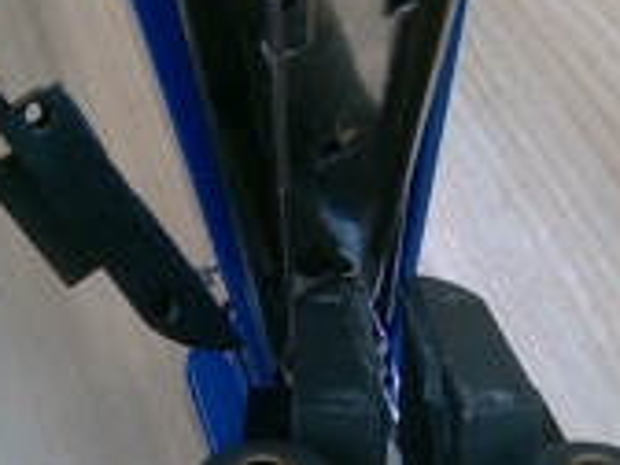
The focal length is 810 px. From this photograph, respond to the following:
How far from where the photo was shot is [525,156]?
0.188 m

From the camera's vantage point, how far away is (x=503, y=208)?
0.598ft

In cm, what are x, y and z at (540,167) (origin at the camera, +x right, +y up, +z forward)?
(5.3, 1.5, 18.6)

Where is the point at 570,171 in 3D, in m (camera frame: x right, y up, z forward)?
(0.060, 0.014, 0.185)

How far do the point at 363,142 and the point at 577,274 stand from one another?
0.109 m

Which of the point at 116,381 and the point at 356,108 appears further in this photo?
the point at 116,381

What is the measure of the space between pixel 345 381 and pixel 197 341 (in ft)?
0.080

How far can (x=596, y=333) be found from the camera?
0.167m

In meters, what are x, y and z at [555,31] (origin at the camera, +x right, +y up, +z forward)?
(0.061, 0.050, 0.204)

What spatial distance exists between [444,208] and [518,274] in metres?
0.023

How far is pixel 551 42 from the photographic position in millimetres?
202

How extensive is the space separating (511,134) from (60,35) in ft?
0.386

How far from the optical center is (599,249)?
17.6 centimetres

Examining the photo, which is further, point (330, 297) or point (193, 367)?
point (193, 367)

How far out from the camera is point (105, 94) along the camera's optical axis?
20.4 centimetres

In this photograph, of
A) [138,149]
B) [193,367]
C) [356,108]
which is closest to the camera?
[356,108]

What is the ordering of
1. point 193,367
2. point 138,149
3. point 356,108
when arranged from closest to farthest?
1. point 356,108
2. point 193,367
3. point 138,149

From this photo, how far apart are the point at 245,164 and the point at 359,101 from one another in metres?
0.015

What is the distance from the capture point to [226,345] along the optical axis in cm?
9.0

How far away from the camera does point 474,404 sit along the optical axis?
73 millimetres

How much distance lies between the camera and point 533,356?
6.53 inches

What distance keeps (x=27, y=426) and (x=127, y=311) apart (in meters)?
0.032

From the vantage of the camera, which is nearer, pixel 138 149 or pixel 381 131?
pixel 381 131
